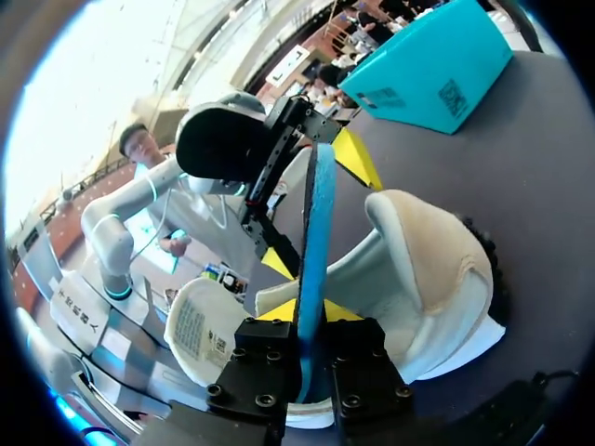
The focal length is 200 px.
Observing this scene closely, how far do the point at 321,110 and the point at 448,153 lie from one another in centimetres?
243.4

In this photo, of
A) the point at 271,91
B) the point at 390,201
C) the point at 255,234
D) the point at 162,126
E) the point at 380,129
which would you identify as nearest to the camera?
the point at 390,201

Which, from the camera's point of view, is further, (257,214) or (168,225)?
(168,225)

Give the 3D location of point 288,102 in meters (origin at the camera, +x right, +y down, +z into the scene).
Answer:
(-0.017, -0.100, 0.132)

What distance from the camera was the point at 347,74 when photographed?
1.321m

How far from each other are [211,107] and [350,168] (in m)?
0.121

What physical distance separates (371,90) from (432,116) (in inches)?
6.06

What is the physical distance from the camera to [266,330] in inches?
2.80

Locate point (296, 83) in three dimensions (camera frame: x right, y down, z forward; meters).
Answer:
(-0.509, -5.113, 5.488)

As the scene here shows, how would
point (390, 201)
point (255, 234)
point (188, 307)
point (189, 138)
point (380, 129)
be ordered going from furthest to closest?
point (380, 129), point (255, 234), point (189, 138), point (188, 307), point (390, 201)

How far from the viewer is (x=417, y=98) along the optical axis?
0.633 feet

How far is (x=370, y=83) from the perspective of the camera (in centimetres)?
26.7

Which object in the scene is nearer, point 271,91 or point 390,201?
point 390,201

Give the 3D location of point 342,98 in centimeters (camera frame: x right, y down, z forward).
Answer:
(39.8, -161.4, 203.0)

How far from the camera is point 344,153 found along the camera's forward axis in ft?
0.364

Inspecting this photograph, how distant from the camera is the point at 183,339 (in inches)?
3.02

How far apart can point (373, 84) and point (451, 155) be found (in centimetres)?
19.1

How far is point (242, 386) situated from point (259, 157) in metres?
0.173

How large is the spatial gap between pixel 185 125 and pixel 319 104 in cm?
253.8

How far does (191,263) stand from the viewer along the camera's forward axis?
2471 mm

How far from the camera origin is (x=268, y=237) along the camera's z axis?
0.169 metres

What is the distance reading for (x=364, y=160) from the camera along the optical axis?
10.9 cm

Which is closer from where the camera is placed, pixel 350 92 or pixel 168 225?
pixel 350 92
